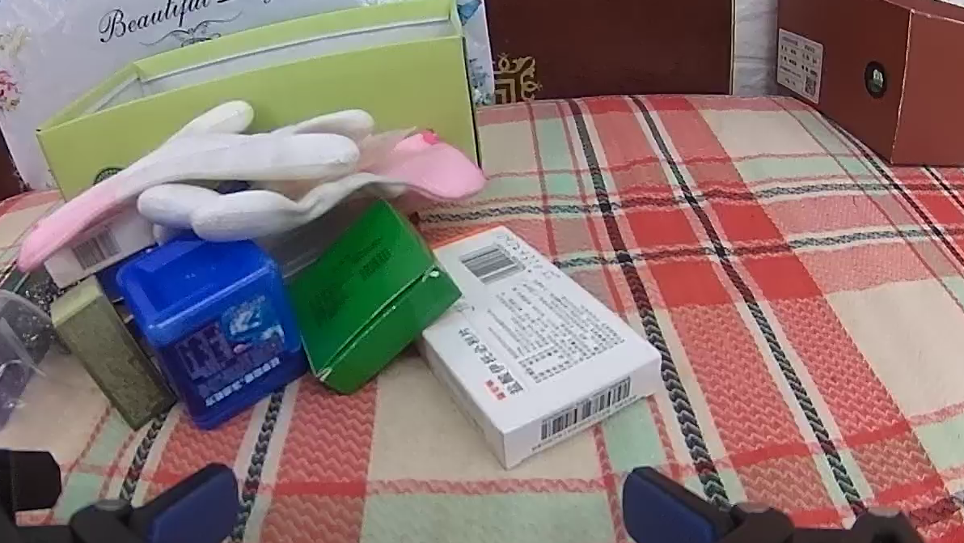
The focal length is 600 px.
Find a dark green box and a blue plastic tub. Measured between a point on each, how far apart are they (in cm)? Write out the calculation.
Dark green box: at (369, 301), depth ≈ 21.6 cm
Blue plastic tub: at (216, 325), depth ≈ 20.0 cm
Difference across the image ≈ 5.3 cm
Depth difference = 21.6 − 20.0 = 1.6 cm
Total distance = √(difference across the image² + depth difference²) = √(5.3² + 1.6²) = 5.5 cm
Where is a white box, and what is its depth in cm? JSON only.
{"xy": [539, 349], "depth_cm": 20.6}
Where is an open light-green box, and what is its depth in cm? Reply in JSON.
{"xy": [264, 91], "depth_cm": 30.3}
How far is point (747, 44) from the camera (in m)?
0.431
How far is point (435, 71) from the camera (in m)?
0.298
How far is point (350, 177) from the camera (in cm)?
24.0
